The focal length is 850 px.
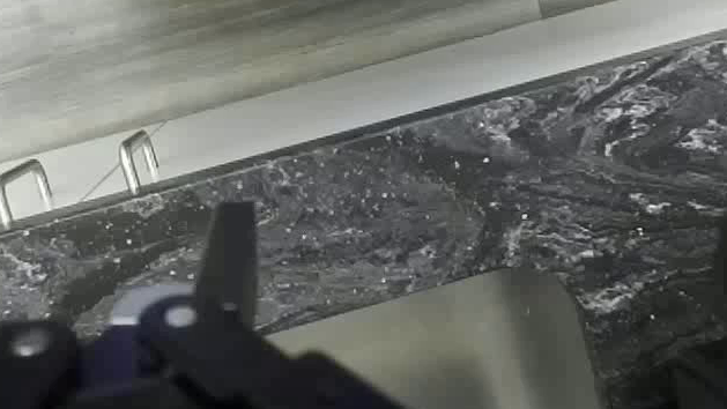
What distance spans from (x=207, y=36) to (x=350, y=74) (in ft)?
0.272

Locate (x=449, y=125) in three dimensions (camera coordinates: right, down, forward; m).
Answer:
(0.043, -0.040, 0.426)

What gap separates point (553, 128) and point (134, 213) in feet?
0.701

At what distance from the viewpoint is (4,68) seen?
45.2 centimetres

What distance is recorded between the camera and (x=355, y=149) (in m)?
0.421

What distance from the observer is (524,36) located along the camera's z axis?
47.4 centimetres

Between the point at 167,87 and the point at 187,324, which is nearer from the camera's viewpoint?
the point at 187,324

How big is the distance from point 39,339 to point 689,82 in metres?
0.401

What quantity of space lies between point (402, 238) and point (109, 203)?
0.146 m

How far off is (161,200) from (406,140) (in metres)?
0.124

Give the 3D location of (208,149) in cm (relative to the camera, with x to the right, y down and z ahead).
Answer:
(-8.4, -3.0, 45.4)

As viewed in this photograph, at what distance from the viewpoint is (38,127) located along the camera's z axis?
0.460 meters

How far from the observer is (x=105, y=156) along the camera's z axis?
46.2 centimetres

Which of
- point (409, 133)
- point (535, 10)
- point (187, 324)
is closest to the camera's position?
point (187, 324)

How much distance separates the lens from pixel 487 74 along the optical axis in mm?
457

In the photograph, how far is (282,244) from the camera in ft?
1.394

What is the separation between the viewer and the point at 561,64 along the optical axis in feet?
1.515

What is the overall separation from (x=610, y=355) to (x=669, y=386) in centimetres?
3.7

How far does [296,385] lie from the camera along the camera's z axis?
0.095 metres

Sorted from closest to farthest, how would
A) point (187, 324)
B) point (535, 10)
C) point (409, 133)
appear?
point (187, 324) → point (409, 133) → point (535, 10)

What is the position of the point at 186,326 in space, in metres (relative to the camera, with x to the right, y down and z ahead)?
(-0.023, 0.016, 0.113)

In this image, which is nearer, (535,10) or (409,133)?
(409,133)
